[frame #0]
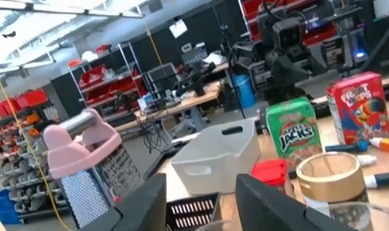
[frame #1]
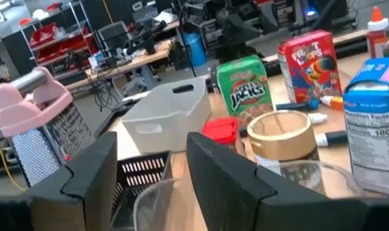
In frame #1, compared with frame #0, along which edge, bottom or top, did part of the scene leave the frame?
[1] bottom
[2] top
2
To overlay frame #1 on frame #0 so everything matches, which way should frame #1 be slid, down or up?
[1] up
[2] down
2
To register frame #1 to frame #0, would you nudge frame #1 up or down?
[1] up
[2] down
2
